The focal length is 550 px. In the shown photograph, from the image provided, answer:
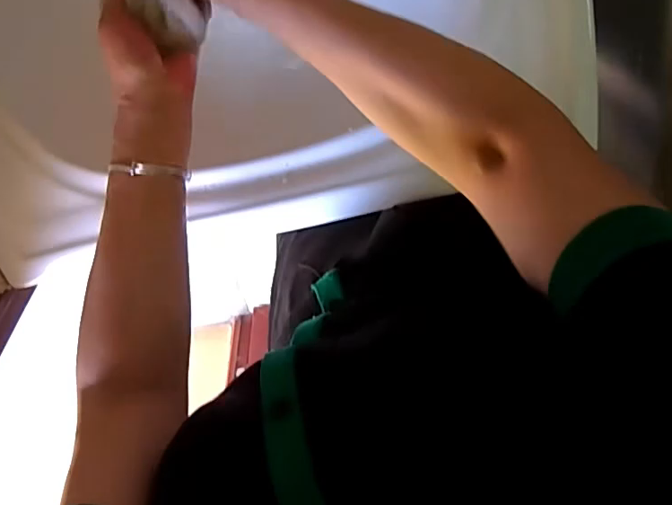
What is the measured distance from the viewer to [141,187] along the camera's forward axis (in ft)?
1.209

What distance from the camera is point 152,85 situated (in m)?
0.366

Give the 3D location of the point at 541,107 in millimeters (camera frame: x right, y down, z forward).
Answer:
(112, -74, 274)

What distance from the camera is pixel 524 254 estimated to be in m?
0.273

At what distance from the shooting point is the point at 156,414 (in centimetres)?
32.9

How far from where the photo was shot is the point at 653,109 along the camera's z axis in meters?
0.474

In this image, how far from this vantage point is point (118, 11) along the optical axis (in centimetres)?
35.4

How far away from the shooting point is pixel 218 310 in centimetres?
168.4

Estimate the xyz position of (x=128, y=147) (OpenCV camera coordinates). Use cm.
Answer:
(-14.8, -7.4, 36.9)

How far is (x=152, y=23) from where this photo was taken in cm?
36.8

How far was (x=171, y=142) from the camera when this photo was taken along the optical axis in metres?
0.380

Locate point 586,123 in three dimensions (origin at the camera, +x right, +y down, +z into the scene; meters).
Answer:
(0.228, -0.108, 0.448)
